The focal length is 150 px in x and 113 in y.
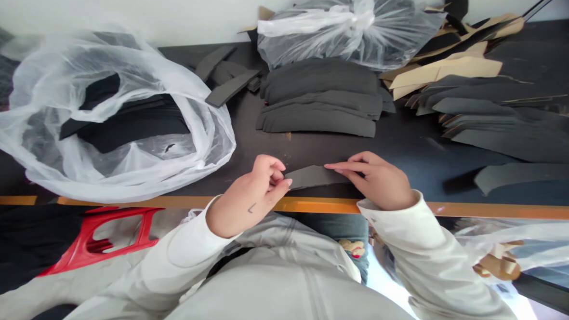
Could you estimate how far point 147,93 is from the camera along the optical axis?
283mm

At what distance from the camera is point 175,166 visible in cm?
27.5

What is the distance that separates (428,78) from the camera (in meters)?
0.33

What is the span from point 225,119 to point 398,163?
353 millimetres

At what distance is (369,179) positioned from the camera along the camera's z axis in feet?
0.79

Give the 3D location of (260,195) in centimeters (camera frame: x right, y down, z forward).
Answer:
(-2.8, 5.4, 17.6)

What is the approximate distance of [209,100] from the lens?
0.958 ft

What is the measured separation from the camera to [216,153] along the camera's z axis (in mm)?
295

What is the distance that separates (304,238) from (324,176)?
18.0cm

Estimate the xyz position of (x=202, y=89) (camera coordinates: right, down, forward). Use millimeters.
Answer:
(-174, -198, 307)

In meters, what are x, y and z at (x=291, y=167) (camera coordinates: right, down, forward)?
(0.012, 0.019, 0.301)

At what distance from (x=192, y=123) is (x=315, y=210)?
1.022ft

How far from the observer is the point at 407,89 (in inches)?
13.57

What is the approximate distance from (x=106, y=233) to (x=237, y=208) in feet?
5.01

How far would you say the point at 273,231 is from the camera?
317 millimetres

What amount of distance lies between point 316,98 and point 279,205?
27.0 cm

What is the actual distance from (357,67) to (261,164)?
309mm

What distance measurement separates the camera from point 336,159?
30.8 cm
